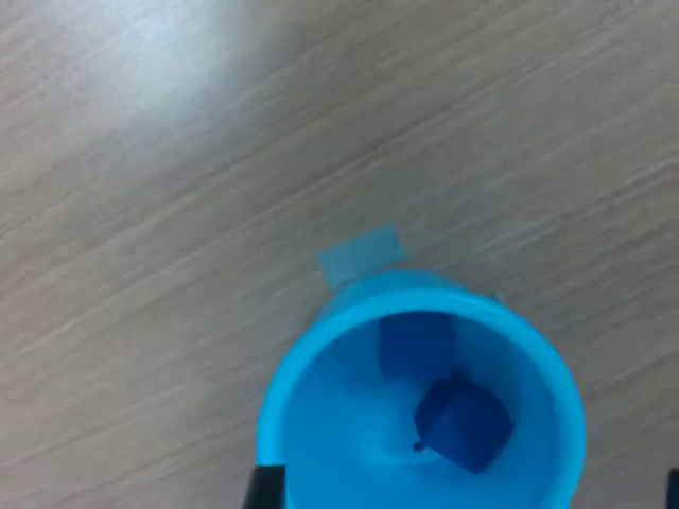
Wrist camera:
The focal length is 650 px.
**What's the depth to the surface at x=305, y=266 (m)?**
0.264 m

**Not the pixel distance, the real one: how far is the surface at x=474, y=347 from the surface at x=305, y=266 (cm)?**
7.5 cm

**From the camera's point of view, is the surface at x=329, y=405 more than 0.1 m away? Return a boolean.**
true

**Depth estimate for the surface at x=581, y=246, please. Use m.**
0.260 m

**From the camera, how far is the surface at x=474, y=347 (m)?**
0.259 m

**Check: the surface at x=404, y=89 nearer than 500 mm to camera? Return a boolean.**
true

